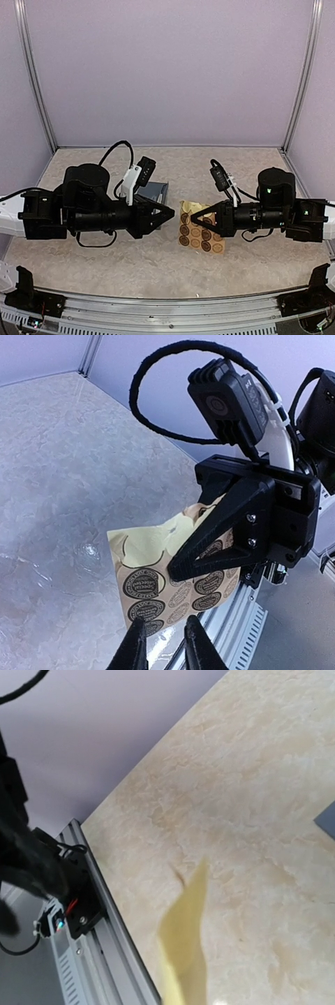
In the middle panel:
Prompt: The spot at column 211, row 446 is further than the sticker sheet at column 144, row 582 by how much? In cm, please.
Response: Roughly 52.6 centimetres.

Prompt: The spot at column 8, row 586 is further than the spot at column 116, row 556 by how much? In cm, please.
Response: Roughly 14.6 centimetres.

Prompt: The spot at column 31, row 540 is further than the spot at column 84, row 658 by how much? In cm, please.
Response: Roughly 6.7 centimetres.

